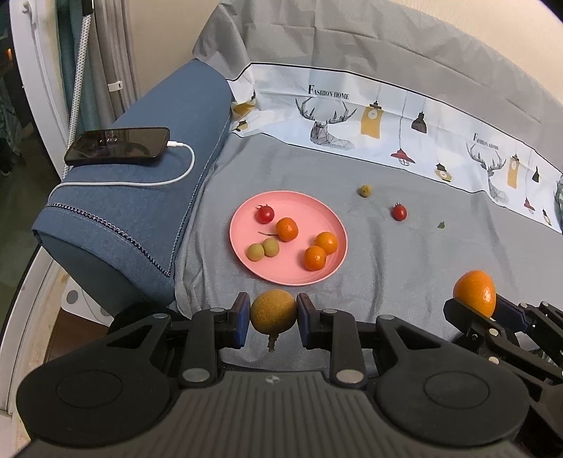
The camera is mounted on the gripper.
The pink plate width, in inches? Number only.
Answer: 7.9
Okay, the pink plate versus the small green fruit @ 270,245: which one's closer to the camera?
Answer: small green fruit
Could you estimate how far the cherry tomato @ 264,215 is from the camera, in inches? Number only.
Answer: 18.1
